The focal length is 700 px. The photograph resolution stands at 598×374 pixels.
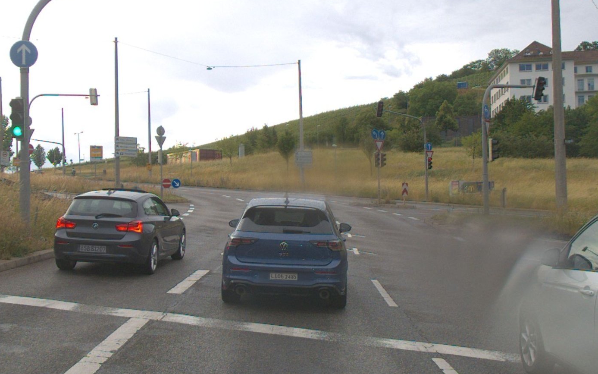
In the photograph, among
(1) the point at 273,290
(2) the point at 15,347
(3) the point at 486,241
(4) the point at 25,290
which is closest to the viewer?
(2) the point at 15,347

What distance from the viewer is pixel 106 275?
12015 millimetres

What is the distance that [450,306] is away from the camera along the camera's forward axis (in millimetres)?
10255

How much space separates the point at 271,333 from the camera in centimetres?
786

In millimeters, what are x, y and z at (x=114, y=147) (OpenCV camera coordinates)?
(-14509, -2980, 54201)

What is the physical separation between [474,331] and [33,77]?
36.2 feet

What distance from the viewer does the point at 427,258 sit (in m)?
16.8

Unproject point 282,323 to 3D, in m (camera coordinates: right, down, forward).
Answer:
(-0.20, 1.59, 8.54)

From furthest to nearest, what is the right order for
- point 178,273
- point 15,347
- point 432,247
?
point 432,247 → point 178,273 → point 15,347

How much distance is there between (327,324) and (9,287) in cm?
498

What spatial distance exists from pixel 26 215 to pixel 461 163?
69374mm

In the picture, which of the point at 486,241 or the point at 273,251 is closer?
the point at 273,251

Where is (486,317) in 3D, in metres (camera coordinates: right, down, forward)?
(2.48, 1.65, 9.39)

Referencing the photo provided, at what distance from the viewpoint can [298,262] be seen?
893 cm

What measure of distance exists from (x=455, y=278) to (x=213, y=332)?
21.6 feet

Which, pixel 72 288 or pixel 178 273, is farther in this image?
pixel 178 273

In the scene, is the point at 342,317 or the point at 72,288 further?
the point at 72,288

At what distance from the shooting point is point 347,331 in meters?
8.03

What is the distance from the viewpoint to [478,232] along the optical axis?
23.2 metres

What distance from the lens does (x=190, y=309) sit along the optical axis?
9019 mm

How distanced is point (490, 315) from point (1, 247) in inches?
351

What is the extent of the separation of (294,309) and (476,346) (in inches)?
102

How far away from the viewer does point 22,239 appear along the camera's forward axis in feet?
43.4
